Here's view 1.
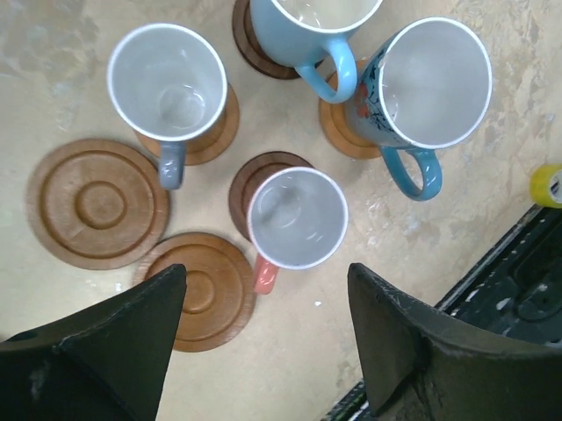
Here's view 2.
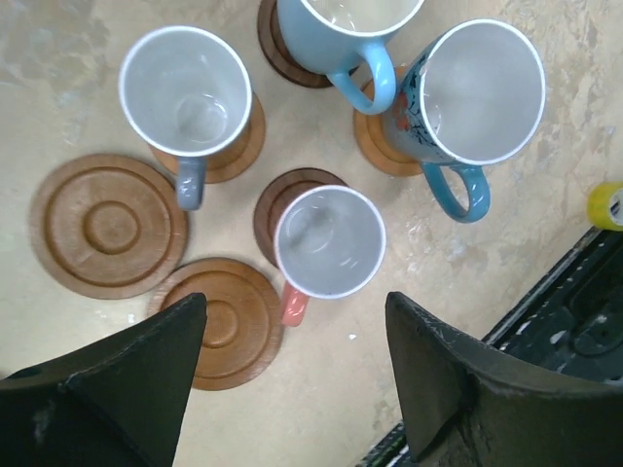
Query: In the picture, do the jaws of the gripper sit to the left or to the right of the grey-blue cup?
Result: right
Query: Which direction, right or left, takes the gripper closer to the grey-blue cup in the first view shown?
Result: left
